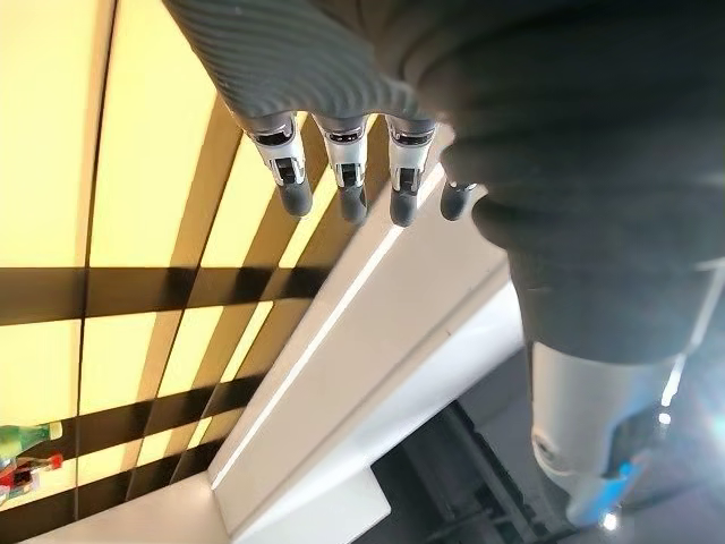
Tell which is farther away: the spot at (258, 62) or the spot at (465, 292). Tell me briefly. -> The spot at (465, 292) is more distant.
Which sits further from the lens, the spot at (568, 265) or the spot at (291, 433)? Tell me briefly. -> It's the spot at (291, 433).
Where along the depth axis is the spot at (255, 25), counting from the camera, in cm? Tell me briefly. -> Estimated at 7.4cm.
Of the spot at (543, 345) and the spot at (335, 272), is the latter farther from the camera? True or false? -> True.
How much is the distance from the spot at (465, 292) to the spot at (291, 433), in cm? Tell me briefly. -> It's about 79.9cm.
